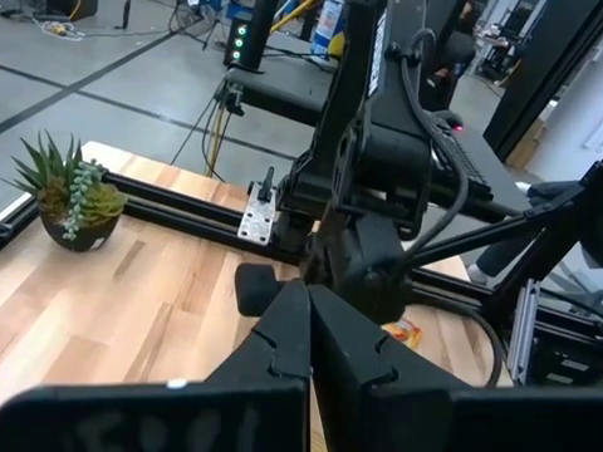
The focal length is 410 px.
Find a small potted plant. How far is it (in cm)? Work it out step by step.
Location: (79, 201)
Opposite edges: (38, 210), (96, 163)
Size in the image = √((96 − 38)² + (210 − 163)²) = 75 px
Physical size ≈ 9.1 cm
Depth = focal length × physical size ÷ size in the image = 410 × 9.1 ÷ 75 = 49.7 cm
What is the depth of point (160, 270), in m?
0.564
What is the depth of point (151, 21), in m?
4.591
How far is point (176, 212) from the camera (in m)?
0.651
